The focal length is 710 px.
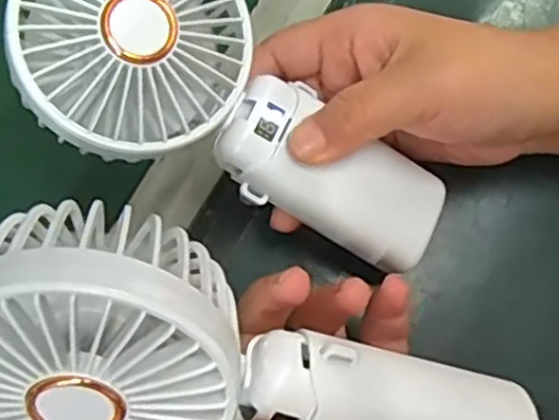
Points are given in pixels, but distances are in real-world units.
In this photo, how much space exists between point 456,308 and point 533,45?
11.5cm

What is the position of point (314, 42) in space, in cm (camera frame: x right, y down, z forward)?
(1.4, -6.7, 28.3)

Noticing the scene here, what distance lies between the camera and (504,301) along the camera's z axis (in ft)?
1.060

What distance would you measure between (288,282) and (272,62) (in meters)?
0.093

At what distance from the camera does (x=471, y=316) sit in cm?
32.0

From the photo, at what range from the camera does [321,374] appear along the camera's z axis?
21.7cm

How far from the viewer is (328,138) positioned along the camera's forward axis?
263mm

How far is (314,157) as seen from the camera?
0.266 meters

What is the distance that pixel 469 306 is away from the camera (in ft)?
1.054

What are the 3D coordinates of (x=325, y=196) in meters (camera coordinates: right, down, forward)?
(0.017, -0.006, 0.278)

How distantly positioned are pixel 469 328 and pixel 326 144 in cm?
11.2

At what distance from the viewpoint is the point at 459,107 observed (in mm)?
259

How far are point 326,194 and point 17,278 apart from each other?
0.134 m

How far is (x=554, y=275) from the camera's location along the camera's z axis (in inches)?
12.91

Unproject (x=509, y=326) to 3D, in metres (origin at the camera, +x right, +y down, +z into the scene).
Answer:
(0.098, 0.049, 0.322)

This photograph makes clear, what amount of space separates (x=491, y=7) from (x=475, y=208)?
0.343 feet

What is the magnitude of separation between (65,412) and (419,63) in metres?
0.163

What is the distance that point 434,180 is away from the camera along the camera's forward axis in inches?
11.80
